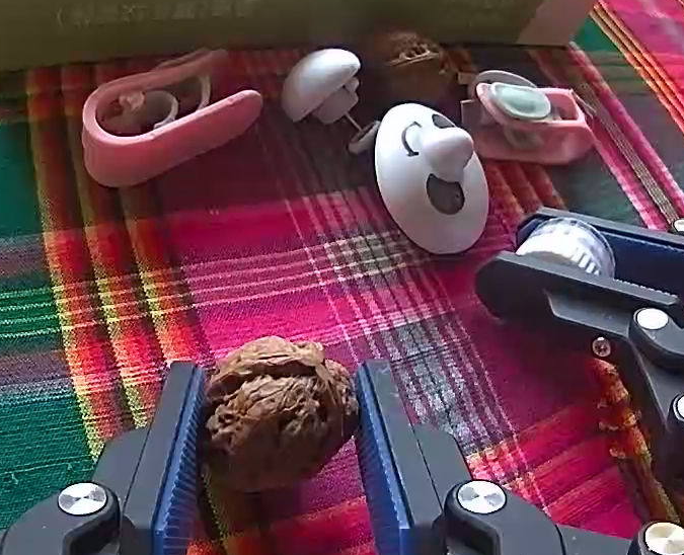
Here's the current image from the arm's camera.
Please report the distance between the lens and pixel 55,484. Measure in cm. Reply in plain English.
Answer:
The distance between the lens and pixel 55,484 is 10.9 cm.
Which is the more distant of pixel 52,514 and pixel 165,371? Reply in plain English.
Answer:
Of the two, pixel 52,514 and pixel 165,371, the farther is pixel 165,371.
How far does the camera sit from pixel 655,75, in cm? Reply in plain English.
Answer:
Seen from the camera, pixel 655,75 lies at a depth of 28.1 cm.
